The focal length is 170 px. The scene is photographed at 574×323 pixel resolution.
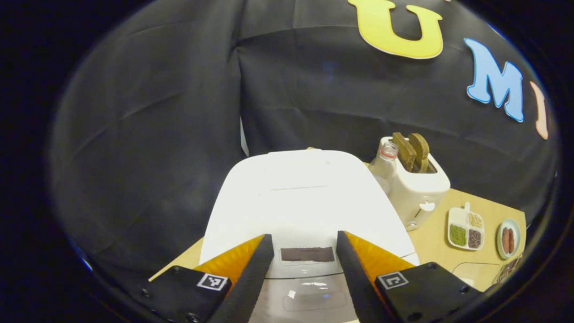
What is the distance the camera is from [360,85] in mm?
492

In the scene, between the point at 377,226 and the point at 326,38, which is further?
the point at 326,38

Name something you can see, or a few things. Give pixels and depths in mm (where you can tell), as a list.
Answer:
- clear button panel (314, 299)
- small bottle (386, 159): 285 mm
- white rice cooker (304, 197)
- white toaster (416, 187): 258 mm
- dark strip (307, 254)

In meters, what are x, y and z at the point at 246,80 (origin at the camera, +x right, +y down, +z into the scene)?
(-0.197, -0.426, 0.695)

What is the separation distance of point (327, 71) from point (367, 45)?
0.618ft

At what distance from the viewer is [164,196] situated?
1.879 ft

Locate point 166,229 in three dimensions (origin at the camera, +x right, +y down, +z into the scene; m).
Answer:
(-0.579, 0.353, 0.593)

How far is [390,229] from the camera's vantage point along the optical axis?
15.8 cm

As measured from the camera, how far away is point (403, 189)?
0.902 feet

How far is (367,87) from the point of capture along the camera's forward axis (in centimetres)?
48.5

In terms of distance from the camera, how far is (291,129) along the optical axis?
71.8 centimetres

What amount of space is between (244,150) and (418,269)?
92.4cm

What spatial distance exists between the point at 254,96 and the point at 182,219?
2.431 feet

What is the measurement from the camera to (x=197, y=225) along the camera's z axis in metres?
0.743

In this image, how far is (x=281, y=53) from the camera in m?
0.557

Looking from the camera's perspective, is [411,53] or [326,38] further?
[326,38]

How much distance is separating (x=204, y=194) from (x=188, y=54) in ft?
2.352

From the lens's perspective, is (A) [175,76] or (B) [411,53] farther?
(A) [175,76]
